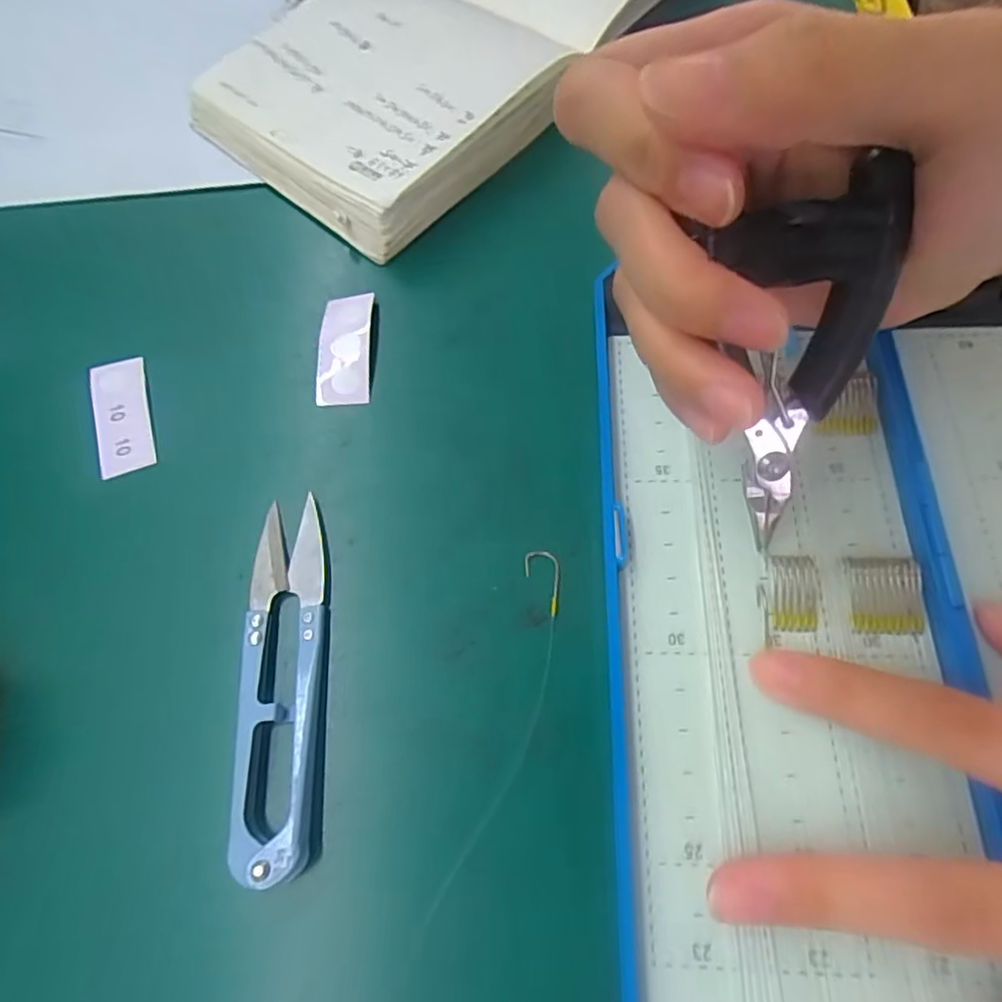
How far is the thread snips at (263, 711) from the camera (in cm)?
17.2
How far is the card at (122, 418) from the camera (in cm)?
21.7
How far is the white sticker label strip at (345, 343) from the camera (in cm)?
22.1
